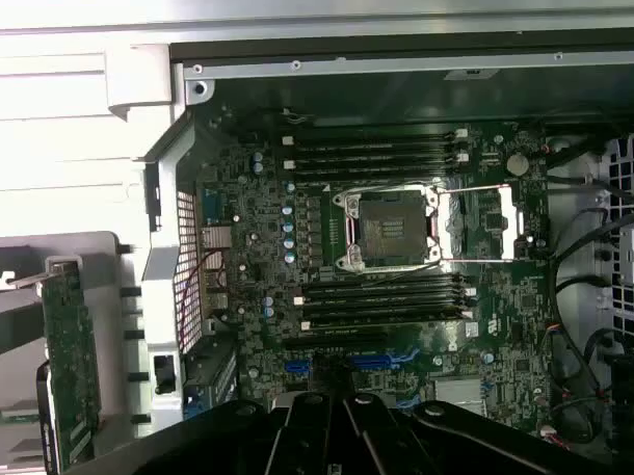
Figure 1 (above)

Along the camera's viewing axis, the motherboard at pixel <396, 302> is 36.1 cm out.
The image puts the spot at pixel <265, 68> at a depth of 20.9 cm.
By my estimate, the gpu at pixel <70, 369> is 30.9 cm from the camera.
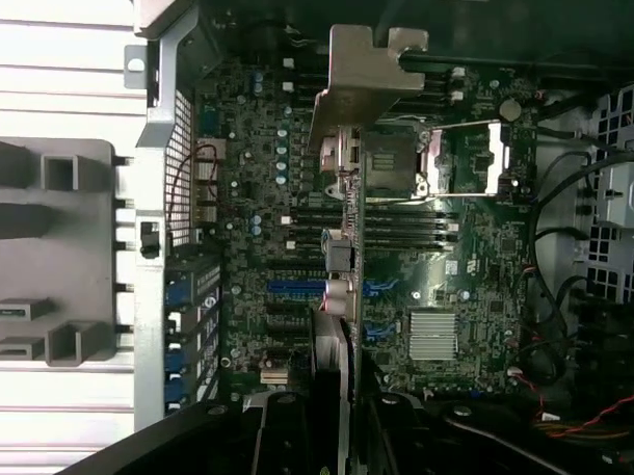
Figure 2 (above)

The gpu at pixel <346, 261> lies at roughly 14.2 cm from the camera.
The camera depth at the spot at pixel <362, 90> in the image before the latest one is 25.9 cm.
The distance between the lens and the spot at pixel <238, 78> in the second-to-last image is 21.0 cm.
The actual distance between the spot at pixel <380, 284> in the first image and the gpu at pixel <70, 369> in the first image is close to 25.9 cm.
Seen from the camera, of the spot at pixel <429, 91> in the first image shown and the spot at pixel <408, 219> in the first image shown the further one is the spot at pixel <408, 219> in the first image shown.
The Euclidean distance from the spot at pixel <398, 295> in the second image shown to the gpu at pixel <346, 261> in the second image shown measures 24.9 cm.
